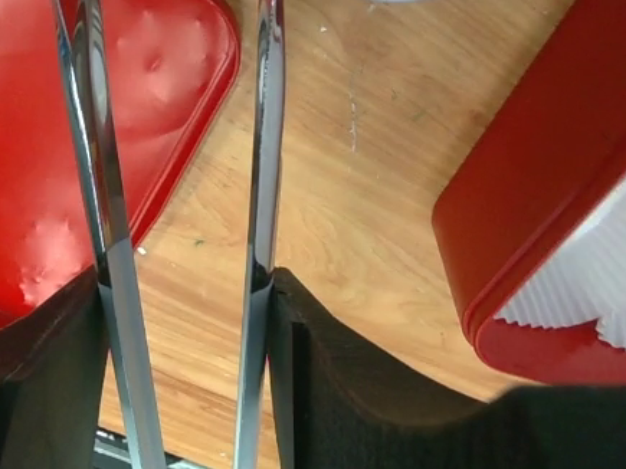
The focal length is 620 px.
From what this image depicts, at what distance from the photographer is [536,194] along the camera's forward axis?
190mm

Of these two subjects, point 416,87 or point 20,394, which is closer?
point 20,394

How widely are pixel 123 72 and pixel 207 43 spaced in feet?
0.102

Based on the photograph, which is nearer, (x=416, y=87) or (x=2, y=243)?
(x=416, y=87)

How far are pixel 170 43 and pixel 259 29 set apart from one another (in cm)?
7.3

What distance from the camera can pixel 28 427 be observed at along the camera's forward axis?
0.242ft

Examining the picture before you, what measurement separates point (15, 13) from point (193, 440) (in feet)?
0.843

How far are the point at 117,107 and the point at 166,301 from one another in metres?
0.103

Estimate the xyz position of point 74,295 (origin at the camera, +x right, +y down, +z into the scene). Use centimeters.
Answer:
(-4.6, 1.2, 11.3)

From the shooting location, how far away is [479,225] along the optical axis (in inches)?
8.39

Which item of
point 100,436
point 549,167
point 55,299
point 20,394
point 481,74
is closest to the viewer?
point 20,394

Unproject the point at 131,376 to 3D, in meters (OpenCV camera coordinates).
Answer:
(-0.039, 0.030, 0.130)

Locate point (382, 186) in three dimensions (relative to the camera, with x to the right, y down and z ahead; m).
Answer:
(0.025, -0.018, 0.239)

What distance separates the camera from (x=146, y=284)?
270 millimetres

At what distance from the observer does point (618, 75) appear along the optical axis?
0.171 m

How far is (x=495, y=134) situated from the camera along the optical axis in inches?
8.54

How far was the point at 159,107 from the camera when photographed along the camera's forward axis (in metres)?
0.208

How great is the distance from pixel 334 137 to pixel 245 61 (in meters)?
0.043

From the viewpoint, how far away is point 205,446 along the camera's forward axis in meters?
0.359

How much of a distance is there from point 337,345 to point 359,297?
18.5cm

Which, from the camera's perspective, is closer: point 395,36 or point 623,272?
point 395,36

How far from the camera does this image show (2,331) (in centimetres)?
9.4

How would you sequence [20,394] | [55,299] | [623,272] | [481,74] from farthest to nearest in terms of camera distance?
[623,272] → [481,74] → [55,299] → [20,394]
